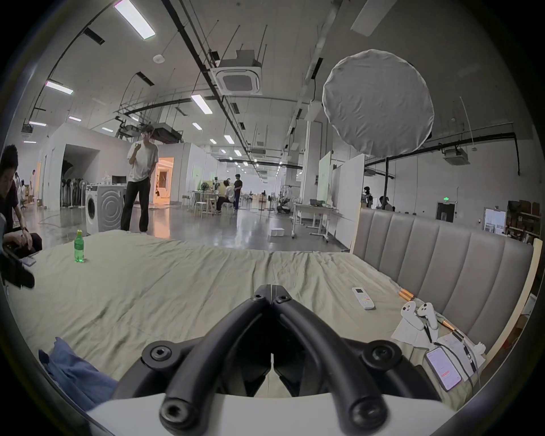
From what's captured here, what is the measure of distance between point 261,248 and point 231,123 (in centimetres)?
525.2

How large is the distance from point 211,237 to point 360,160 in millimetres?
3128

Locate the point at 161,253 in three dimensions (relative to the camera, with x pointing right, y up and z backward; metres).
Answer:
(-0.613, -0.194, -0.738)

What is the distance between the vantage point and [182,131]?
6.261 metres

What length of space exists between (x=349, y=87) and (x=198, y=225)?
3.954 metres

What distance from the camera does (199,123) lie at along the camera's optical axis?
21.128ft

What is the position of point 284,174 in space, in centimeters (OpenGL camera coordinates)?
(54.4, 205.9, -733.7)

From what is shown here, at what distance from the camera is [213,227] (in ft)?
12.178

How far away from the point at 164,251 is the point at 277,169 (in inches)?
278.77

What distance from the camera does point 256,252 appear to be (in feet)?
3.247

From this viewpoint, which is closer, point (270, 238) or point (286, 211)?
point (270, 238)

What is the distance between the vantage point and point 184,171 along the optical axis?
6383 millimetres

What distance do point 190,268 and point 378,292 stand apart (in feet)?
2.780

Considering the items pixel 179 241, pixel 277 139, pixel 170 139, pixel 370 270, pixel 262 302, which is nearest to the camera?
pixel 262 302

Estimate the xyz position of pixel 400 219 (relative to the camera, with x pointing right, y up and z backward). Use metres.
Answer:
(0.659, -0.008, -0.657)

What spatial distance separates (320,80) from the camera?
339.0cm

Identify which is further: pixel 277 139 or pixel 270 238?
pixel 277 139

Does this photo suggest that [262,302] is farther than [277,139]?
No

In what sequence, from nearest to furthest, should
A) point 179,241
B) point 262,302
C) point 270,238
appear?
point 262,302 < point 179,241 < point 270,238

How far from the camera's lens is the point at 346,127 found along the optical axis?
104.2 cm

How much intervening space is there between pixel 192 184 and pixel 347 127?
7184 mm

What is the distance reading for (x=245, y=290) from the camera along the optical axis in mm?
558

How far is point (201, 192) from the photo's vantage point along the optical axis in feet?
18.227
